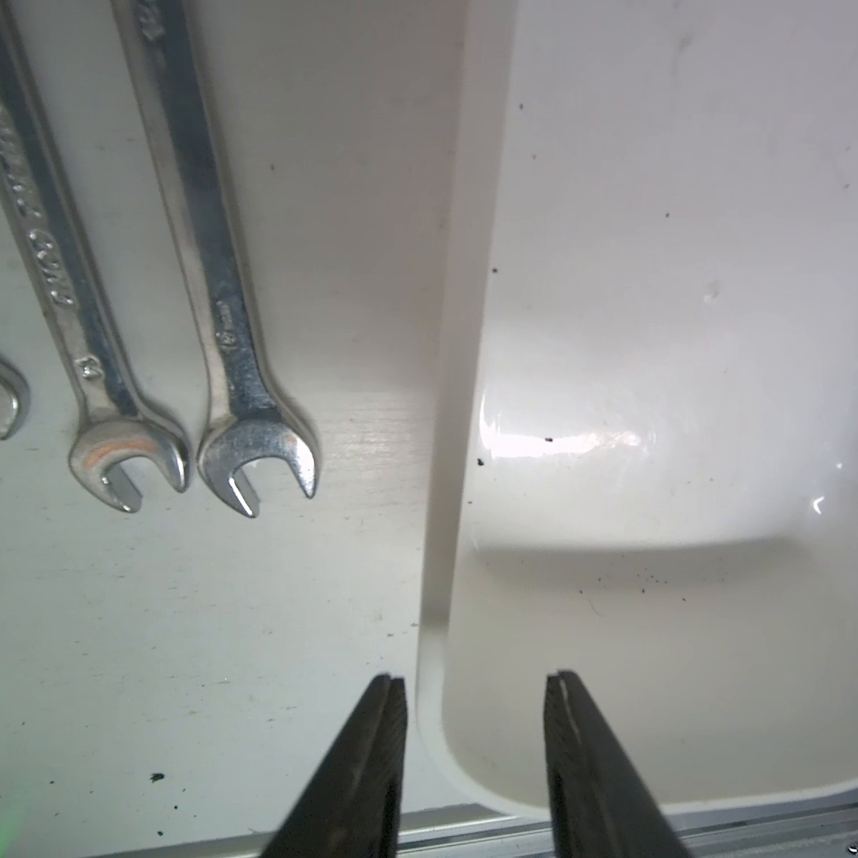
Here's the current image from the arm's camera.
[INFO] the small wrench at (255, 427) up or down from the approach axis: up
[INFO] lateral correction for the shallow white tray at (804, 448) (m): right: 0.111
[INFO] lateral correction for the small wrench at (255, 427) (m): left: 0.065
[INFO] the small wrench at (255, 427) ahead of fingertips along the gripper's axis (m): 0.060
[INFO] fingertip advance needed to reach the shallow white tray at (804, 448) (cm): 8.1
